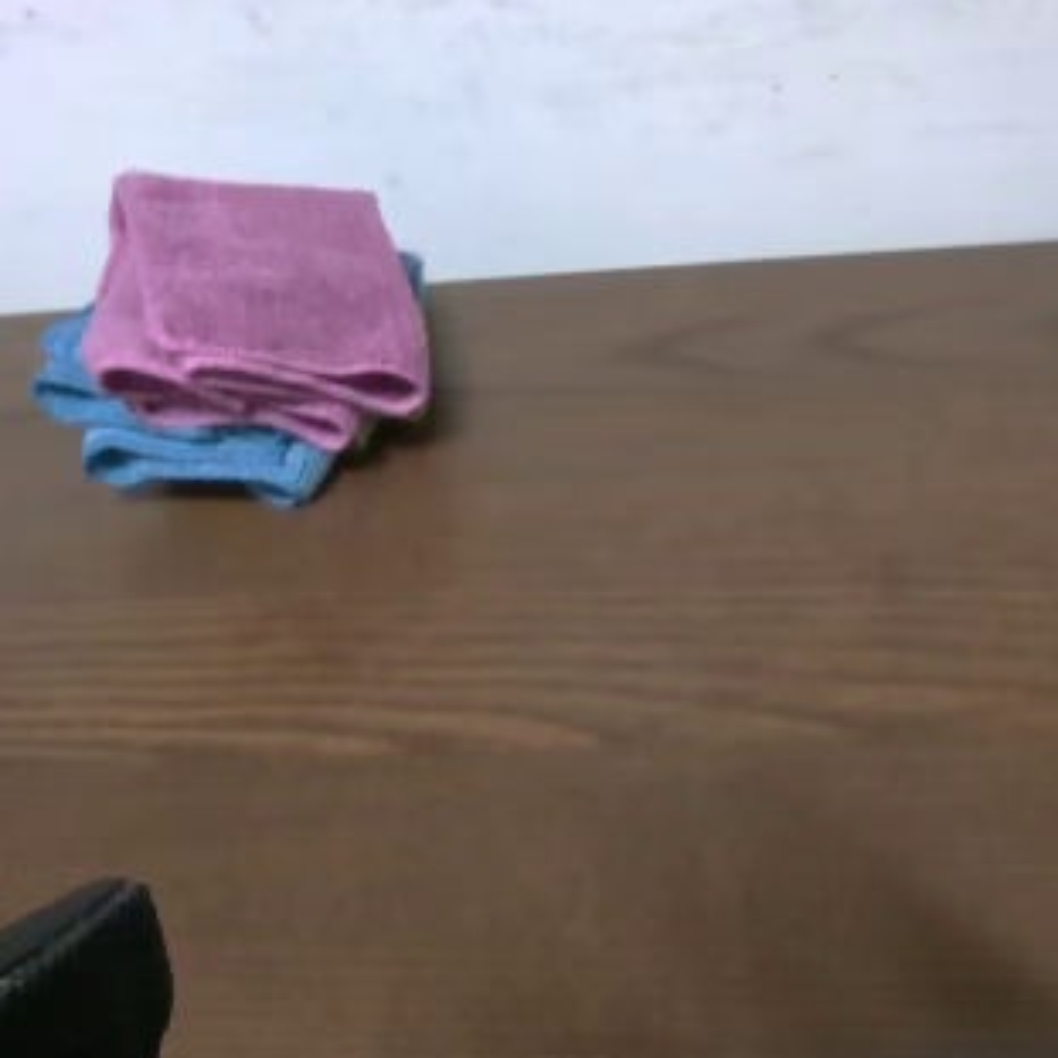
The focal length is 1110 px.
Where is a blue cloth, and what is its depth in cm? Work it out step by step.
Location: (134, 454)
Edges: (45, 365), (278, 506)
Size in pixels = √((278 − 45)² + (506 − 365)²) = 272 px
Real size ≈ 10.3 cm
Depth = focal length × real size ÷ size in pixels = 1110 × 10.3 ÷ 272 = 42.0 cm
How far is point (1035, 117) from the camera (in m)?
0.582
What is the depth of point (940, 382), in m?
0.488
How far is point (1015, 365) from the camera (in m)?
0.493
